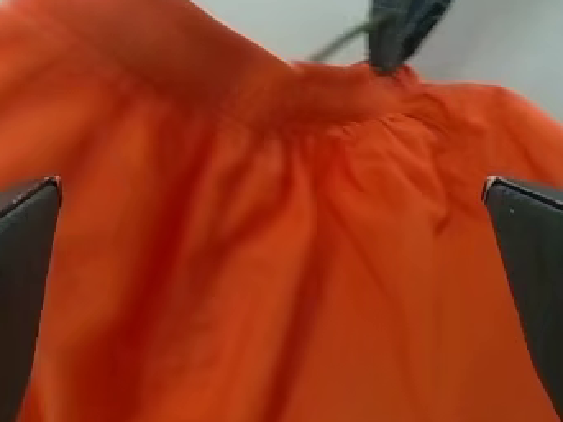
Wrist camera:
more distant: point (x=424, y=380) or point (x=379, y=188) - point (x=379, y=188)
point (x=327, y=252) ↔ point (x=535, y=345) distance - 21 centimeters
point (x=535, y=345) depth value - 10 centimeters
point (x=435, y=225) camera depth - 30 centimeters
